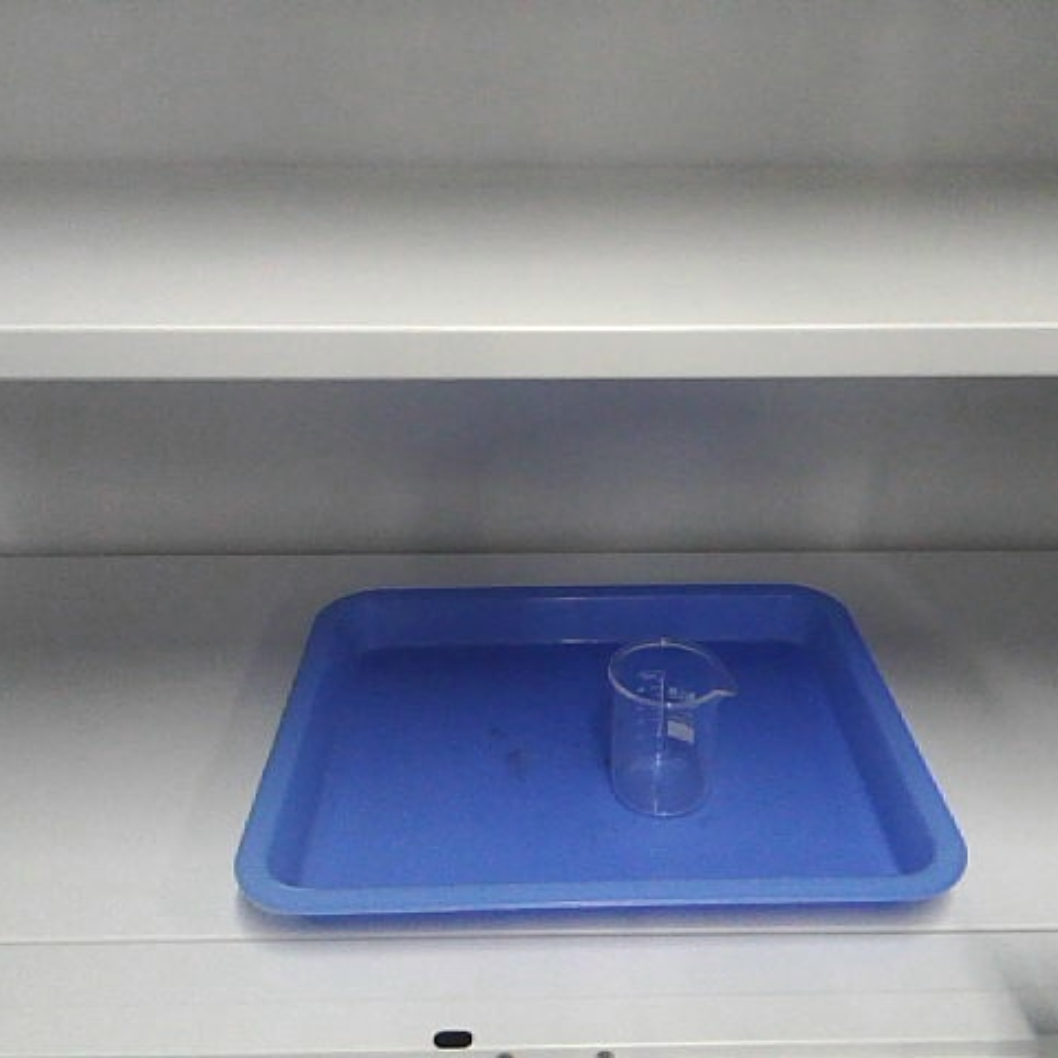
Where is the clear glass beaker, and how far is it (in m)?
(657, 752), 0.586 m
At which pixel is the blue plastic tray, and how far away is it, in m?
(428, 754), 0.597 m
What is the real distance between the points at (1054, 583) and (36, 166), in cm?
74.3
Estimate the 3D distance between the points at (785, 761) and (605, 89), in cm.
42.7
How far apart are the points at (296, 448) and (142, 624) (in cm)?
16.0
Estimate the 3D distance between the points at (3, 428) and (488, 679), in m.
0.41
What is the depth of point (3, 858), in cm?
53.0
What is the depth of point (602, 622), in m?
0.69
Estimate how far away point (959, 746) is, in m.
0.61
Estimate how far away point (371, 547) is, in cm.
81.3
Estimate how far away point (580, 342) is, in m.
0.38
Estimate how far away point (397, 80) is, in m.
0.68
